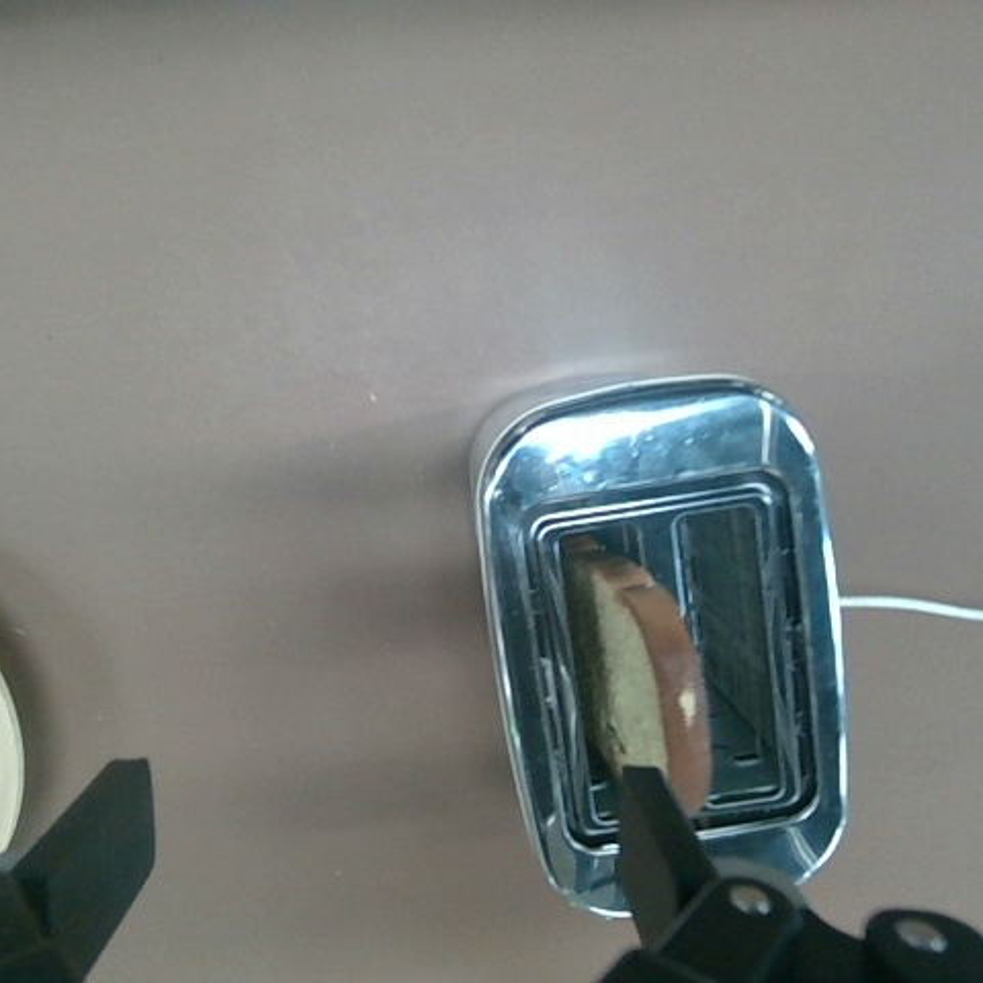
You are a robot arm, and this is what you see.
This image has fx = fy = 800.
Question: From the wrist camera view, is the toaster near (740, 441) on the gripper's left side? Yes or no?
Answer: no

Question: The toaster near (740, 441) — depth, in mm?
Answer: 340 millimeters

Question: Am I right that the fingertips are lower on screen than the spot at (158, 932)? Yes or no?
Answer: no

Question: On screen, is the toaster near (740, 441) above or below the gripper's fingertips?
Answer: above

